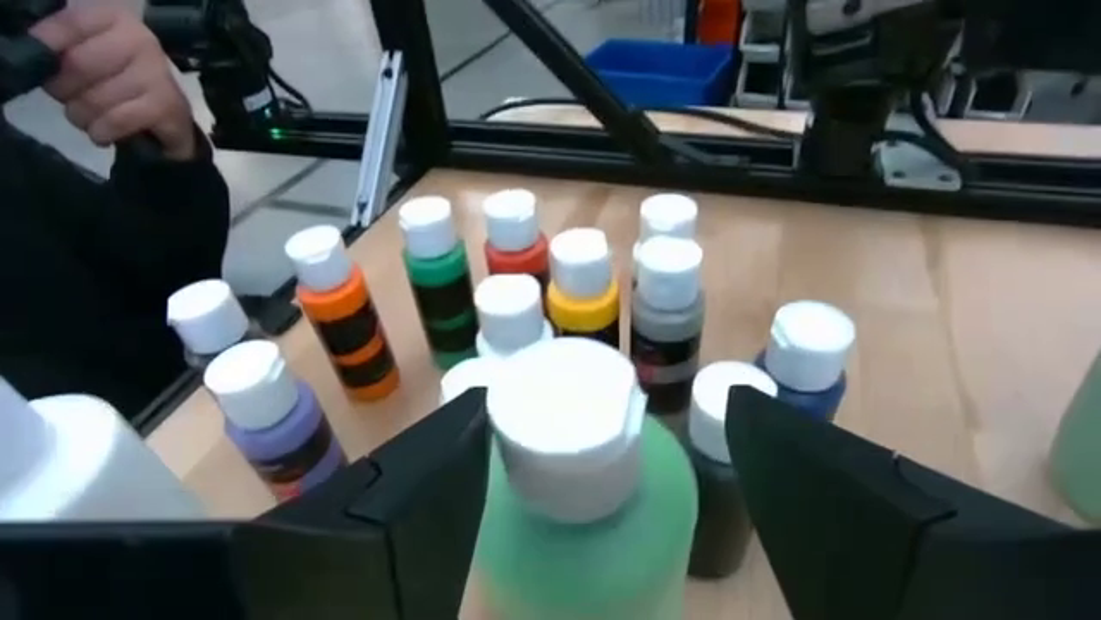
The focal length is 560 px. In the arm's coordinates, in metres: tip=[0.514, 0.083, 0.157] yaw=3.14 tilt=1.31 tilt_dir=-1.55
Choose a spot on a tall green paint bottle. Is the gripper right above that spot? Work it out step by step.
Tall green paint bottle: pixel (585, 515)
Spot straight below the gripper: (606, 408)
Error right in the picture: about -0.005 m
Error up in the picture: about -0.020 m
Picture right, in the arm's axes = (cos(yaw), sin(yaw)) = (cos(3.14), sin(3.14)) = (-1.000, 0.002)
Picture up, in the arm's axes = (-sin(yaw), cos(yaw)) = (-0.002, -1.000)
Move = error right * picture right + error up * picture up = -0.005 * (-1.000, 0.002) + (-0.020) * (-0.002, -1.000) = (0.005, 0.020) m
Target = tip + move = (0.514, 0.083) + (0.005, 0.020) = (0.519, 0.103) m
Length of the move = sqrt(0.005^2 + 0.020^2) = 0.021 m
Lined up (within 0.02 m)? 0.021 >= 0.02, so no
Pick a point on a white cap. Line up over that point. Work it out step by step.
White cap: pixel (559, 405)
Spot straight below the gripper: (606, 408)
Error right in the picture: about -0.008 m
Error up in the picture: about -0.011 m
Picture right, in the arm's axes = (cos(yaw), sin(yaw)) = (cos(3.14), sin(3.14)) = (-1.000, 0.002)
Picture up, in the arm's axes = (-sin(yaw), cos(yaw)) = (-0.002, -1.000)
Move = error right * picture right + error up * picture up = -0.008 * (-1.000, 0.002) + (-0.011) * (-0.002, -1.000) = (0.008, 0.011) m
Target = tip + move = (0.514, 0.083) + (0.008, 0.011) = (0.522, 0.094) m
Length of the move = sqrt(0.008^2 + 0.011^2) = 0.014 m
Already lined up (within 0.02 m)? 0.014 < 0.02, so yes
